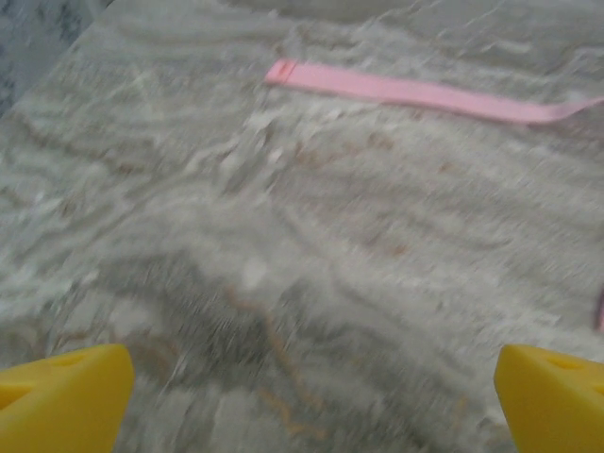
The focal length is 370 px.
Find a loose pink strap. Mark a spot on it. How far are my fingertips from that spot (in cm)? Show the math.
Where the fingertips would meet: pixel (311, 366), depth ≈ 9.3 cm
Loose pink strap: pixel (425, 94), depth ≈ 24.1 cm
Forward = object depth - fingertip depth = 24.1 - 9.3 = 14.8 cm
Right of the fingertips ≈ 7.6 cm
Down from the fingertips ≈ -12.1 cm
Straight-line distance = √(forward² + right² + down²) = √(14.8² + 7.6² + (-12.1)²) = 20.6 cm
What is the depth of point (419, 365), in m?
0.140
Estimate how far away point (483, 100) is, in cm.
23.7
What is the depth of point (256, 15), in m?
0.308
